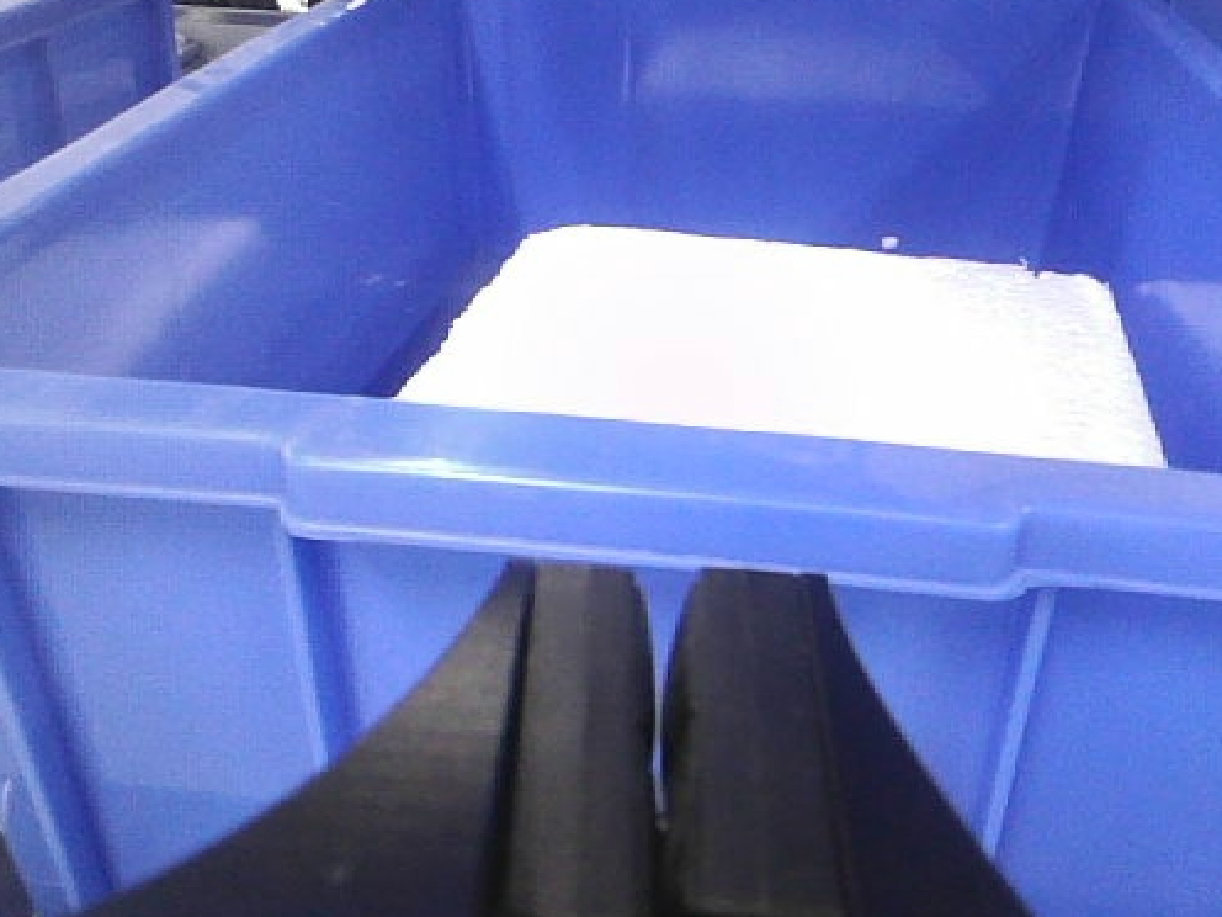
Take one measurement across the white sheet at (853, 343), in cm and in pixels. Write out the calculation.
Actual size ≈ 25.5 cm
Edge pixels: (467, 310), (1137, 369)
Size in pixels = √((1137 - 467)² + (369 - 310)²) = 673 px
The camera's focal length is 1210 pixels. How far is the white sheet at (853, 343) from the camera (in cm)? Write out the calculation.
Distance from the camera = focal length · actual size / size in pixels = 1210 · 25.5 / 673 = 45.8 cm
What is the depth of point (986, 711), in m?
0.223
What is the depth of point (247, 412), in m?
0.206
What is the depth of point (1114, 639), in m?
0.212
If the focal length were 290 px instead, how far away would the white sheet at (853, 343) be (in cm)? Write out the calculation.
Distance from the camera = focal length · actual size / size in pixels = 290 · 25.5 / 673 = 11.0 cm
